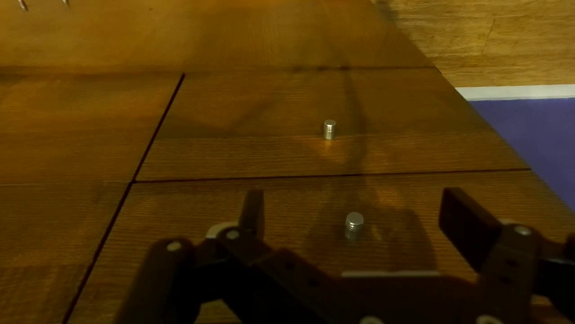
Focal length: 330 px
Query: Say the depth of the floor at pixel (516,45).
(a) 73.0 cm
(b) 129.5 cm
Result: b
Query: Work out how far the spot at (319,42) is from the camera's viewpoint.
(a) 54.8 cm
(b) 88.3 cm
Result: a
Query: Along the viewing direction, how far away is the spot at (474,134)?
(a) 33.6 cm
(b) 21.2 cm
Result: a
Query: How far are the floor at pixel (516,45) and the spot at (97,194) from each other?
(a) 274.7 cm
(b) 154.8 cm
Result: b
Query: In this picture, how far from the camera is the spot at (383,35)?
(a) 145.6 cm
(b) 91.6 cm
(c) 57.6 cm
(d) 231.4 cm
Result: c
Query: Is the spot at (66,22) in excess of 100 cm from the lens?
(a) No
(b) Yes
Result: a
